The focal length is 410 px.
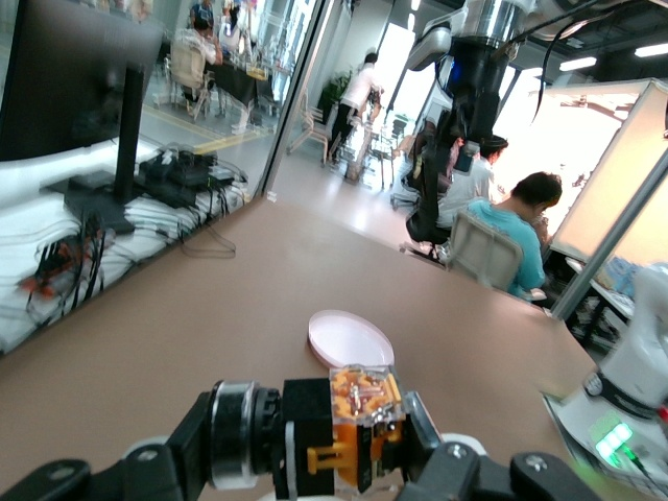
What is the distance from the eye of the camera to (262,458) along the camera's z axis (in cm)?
12.6

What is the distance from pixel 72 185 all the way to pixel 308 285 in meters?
0.64

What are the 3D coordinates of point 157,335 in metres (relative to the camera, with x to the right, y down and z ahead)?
(-0.300, 0.134, 0.669)

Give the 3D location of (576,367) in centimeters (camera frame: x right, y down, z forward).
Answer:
(69.8, 32.9, 116.9)

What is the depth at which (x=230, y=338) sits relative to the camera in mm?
732

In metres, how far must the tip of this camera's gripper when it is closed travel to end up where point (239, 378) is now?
0.53

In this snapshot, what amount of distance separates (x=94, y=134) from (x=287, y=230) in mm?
578

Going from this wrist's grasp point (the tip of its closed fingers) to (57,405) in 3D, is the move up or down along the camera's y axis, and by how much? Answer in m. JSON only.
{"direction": "down", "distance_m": 0.125}

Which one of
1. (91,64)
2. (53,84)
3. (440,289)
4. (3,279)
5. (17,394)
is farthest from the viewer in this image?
(440,289)

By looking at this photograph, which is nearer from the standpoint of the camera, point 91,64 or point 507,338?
point 91,64

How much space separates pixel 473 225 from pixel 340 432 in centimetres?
195.0

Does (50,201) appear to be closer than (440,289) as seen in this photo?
Yes

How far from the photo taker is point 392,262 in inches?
54.26

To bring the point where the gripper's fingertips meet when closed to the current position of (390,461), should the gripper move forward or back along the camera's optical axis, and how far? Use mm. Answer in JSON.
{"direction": "back", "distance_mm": 53}

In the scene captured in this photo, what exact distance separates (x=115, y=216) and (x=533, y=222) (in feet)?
5.90

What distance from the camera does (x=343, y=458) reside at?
11.7 cm

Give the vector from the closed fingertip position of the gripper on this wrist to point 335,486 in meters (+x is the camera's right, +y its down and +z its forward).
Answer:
(0.010, 0.012, -0.036)

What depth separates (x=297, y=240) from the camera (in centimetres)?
124.3

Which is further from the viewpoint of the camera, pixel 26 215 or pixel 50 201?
pixel 50 201

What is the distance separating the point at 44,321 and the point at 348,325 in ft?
1.81

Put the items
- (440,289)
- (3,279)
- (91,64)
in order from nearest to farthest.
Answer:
(3,279), (91,64), (440,289)

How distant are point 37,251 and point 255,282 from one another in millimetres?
419

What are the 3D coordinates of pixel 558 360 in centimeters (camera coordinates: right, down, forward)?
(64.6, 30.8, 117.1)

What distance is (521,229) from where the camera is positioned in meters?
1.87

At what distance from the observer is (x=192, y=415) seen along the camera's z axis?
0.413 ft

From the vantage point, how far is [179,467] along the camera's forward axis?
4.33 inches

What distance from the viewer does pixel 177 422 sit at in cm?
54.0
